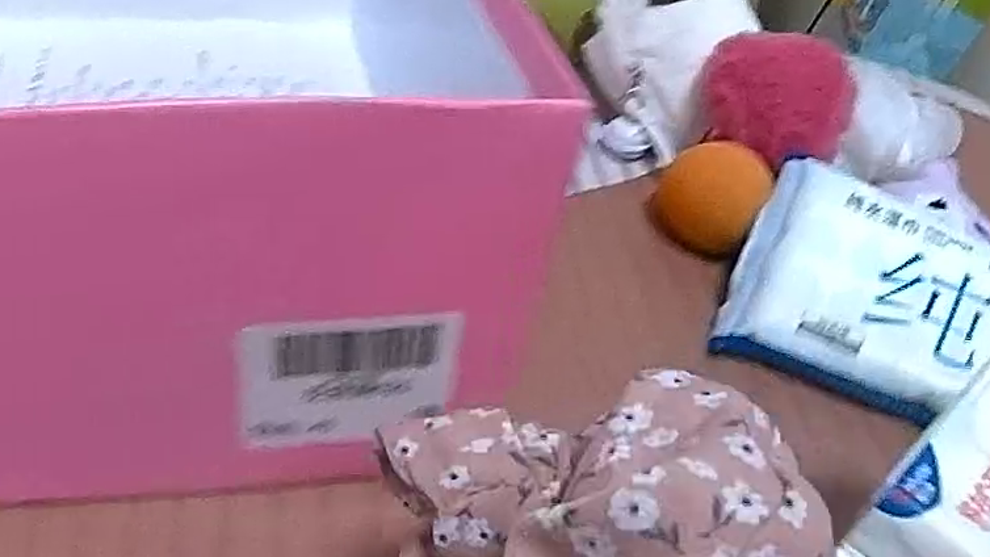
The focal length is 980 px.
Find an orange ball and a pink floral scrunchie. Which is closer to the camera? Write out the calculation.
Orange ball: at (714, 188), depth ≈ 34.1 cm
Pink floral scrunchie: at (655, 526), depth ≈ 12.5 cm
Compare the depths: 12.5 < 34.1
Closer to the camera: pink floral scrunchie
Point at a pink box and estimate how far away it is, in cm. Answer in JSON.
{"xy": [130, 147], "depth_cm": 16.2}
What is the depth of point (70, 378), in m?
0.195
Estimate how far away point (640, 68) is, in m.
0.384
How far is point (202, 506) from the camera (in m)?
0.232
